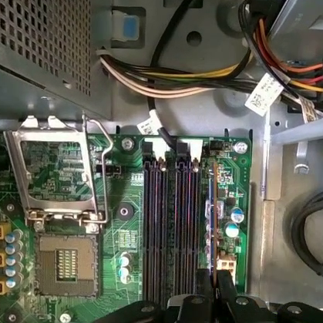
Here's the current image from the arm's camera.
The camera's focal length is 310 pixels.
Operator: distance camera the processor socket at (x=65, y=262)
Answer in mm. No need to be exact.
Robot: 199 mm
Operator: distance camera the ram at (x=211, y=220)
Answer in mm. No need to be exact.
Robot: 191 mm
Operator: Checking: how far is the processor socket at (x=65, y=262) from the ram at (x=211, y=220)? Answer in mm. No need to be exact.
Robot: 100 mm
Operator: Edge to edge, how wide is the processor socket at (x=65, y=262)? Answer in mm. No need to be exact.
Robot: 40 mm
